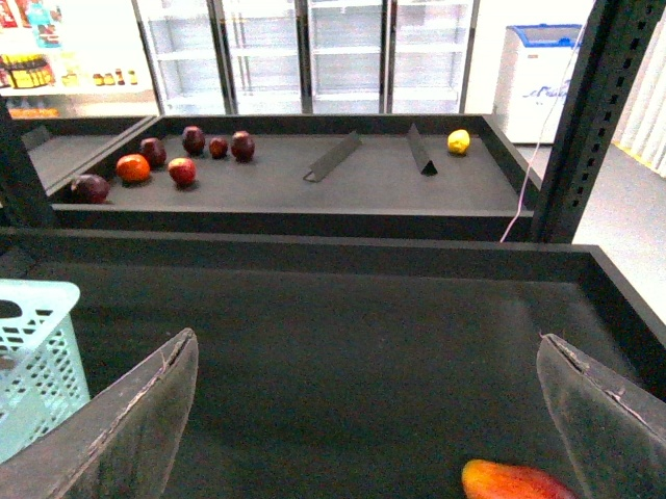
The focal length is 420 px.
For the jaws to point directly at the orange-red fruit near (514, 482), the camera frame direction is down.
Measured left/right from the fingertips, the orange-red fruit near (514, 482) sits 18.2 cm right.
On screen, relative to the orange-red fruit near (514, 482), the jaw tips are higher.
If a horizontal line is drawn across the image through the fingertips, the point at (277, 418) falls below it.
